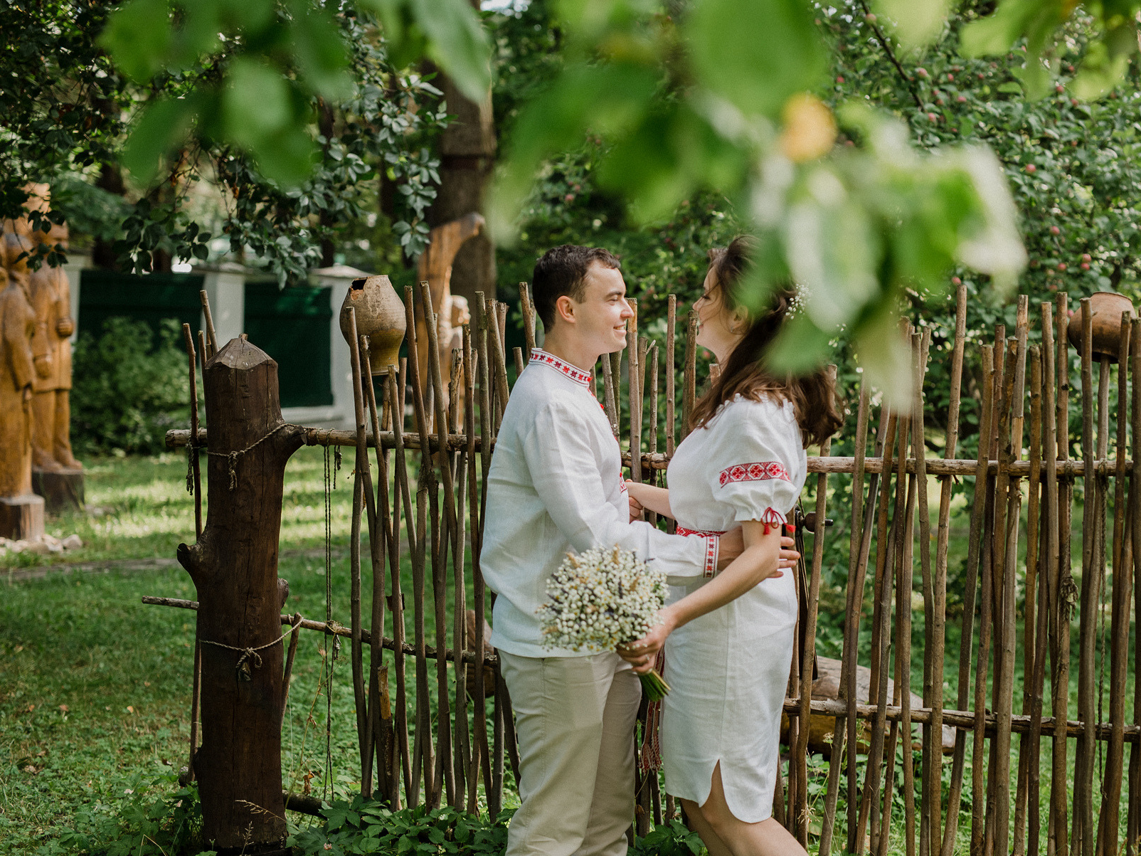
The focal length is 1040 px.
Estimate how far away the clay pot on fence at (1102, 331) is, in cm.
285.7
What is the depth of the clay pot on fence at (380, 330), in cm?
315.8
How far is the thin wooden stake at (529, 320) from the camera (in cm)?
291.0
